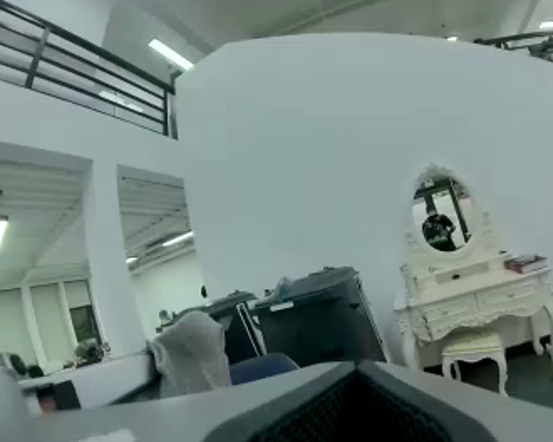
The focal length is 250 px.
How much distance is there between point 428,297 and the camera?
123.9 centimetres

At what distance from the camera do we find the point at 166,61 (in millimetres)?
3348

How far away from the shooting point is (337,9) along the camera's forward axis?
12.507 ft

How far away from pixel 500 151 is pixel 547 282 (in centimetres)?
101.3

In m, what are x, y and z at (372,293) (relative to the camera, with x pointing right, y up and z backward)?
(0.684, -0.538, -1.708)

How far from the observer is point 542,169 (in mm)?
1160

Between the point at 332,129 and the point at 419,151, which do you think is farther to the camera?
the point at 332,129

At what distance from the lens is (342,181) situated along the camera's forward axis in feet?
6.203

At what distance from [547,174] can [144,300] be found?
239.31 inches

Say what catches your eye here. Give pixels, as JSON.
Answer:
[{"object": "mirror", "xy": [444, 215]}]

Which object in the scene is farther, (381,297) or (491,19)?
(491,19)

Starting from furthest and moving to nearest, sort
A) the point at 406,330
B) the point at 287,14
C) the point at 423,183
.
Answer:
the point at 287,14
the point at 423,183
the point at 406,330

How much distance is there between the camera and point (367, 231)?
1765mm

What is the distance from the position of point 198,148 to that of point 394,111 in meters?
1.938

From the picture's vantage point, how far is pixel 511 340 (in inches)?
46.52

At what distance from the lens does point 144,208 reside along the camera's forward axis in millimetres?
3420

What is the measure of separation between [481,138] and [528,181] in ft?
1.585

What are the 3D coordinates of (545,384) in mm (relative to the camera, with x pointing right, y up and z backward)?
(1546, -1015, -770)
